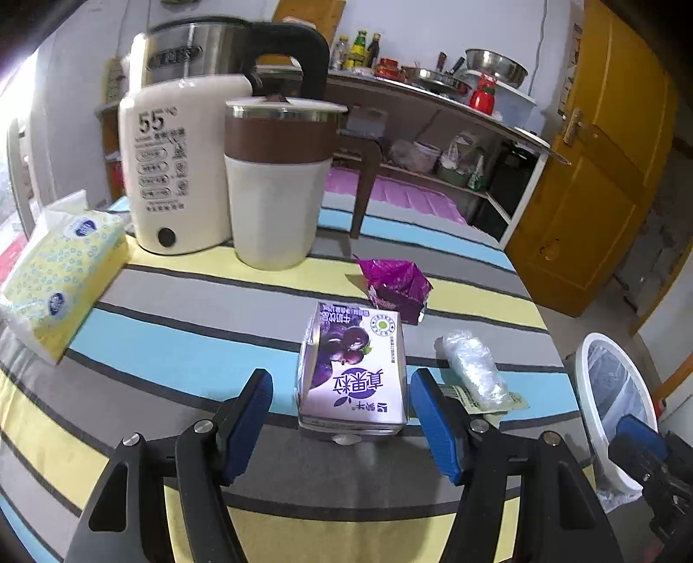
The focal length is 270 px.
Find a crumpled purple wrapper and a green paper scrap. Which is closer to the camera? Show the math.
Crumpled purple wrapper: at (396, 282), depth ≈ 18.5 cm
Green paper scrap: at (516, 401), depth ≈ 14.3 cm
Depths: 14.3 < 18.5
Closer: green paper scrap
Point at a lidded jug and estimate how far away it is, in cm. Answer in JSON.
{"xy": [277, 182], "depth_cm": 16.2}
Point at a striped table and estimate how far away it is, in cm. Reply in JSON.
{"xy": [173, 338], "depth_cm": 15.5}
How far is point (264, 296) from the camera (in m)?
0.20
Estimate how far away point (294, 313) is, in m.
0.19
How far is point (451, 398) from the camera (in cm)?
9.1
